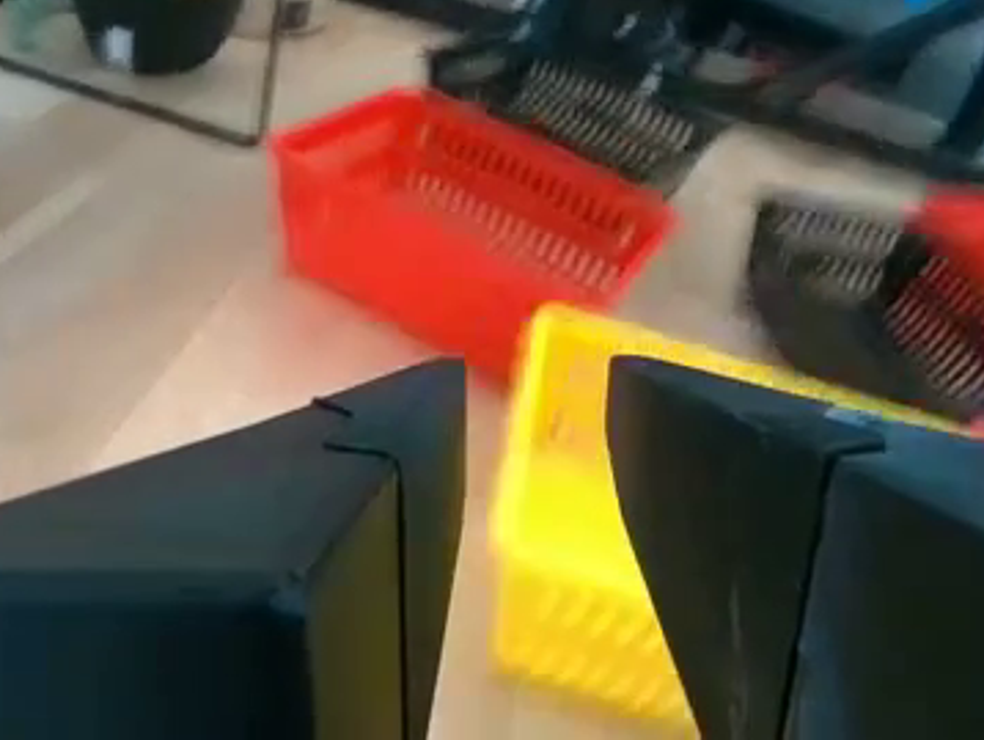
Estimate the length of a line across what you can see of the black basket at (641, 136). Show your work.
Physical size ~ 16.4 cm
Opposite edges: (455, 44), (697, 157)
Size in pixels = sqrt((697 - 455)**2 + (157 - 44)**2) = 267 px
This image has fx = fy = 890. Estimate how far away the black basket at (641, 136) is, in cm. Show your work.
Distance from the camera = focal length * physical size / size in pixels = 890 * 16.4 / 267 = 54.7 cm
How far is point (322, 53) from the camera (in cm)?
64.7
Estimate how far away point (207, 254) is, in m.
0.394
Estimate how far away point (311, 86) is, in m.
0.589
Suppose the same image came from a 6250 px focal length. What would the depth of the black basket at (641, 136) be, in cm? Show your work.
Distance from the camera = focal length * physical size / size in pixels = 6250 * 16.4 / 267 = 383.9 cm
